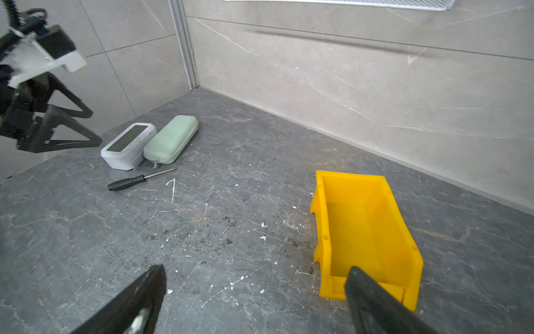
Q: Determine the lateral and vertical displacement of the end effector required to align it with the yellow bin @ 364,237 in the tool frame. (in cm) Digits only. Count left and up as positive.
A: (-20.1, -17.2)
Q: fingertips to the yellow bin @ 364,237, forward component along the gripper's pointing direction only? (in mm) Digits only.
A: 185
